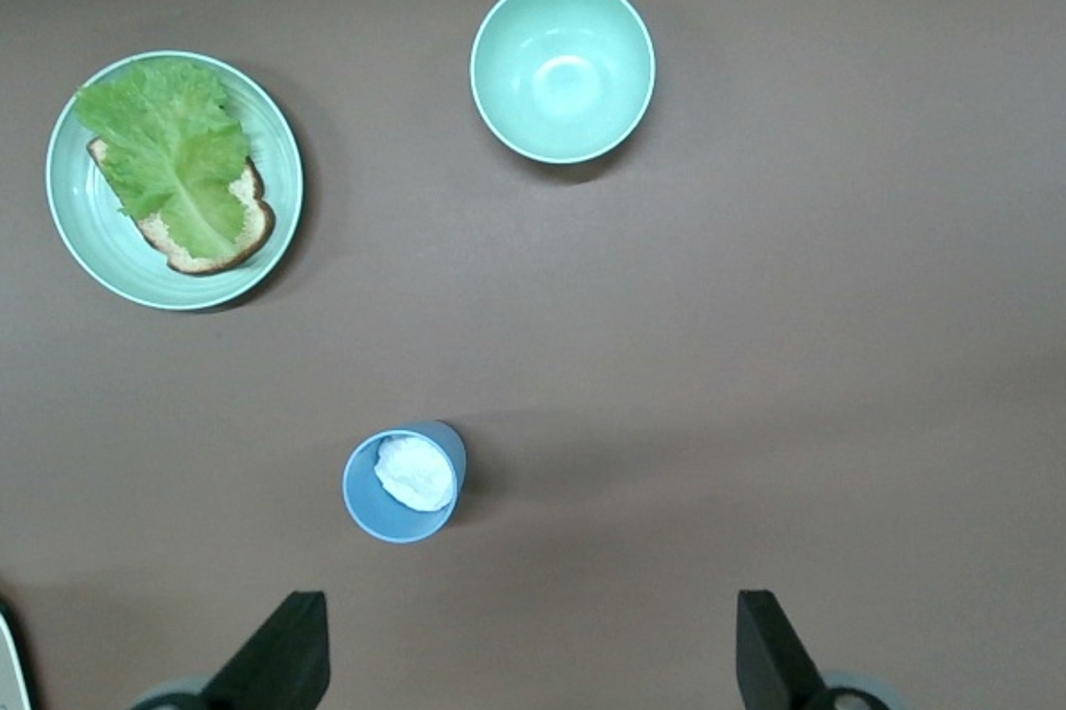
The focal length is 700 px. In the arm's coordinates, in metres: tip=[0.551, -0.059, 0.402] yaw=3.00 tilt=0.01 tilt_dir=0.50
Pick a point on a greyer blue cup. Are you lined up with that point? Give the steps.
Greyer blue cup: at (371, 506)
Going straight down, the gripper lands at: (571, 371)
Error right in the image ≈ -0.146 m
Error up in the image ≈ -0.087 m
Image right, in the arm's axes = (cos(yaw), sin(yaw)) = (cos(3.00), sin(3.00)) = (-0.990, 0.141)
Image up, in the arm's axes = (-sin(yaw), cos(yaw)) = (-0.141, -0.990)
Move = error right * image right + error up * image up = -0.146 * (-0.990, 0.141) + (-0.087) * (-0.141, -0.990) = (0.157, 0.066) m
Target = tip + move = (0.551, -0.059) + (0.157, 0.066) = (0.708, 0.007) m
Length of the move = sqrt(0.157^2 + 0.066^2) = 0.170 m
Lined up (within 0.02 m)? 0.170 >= 0.02, so no
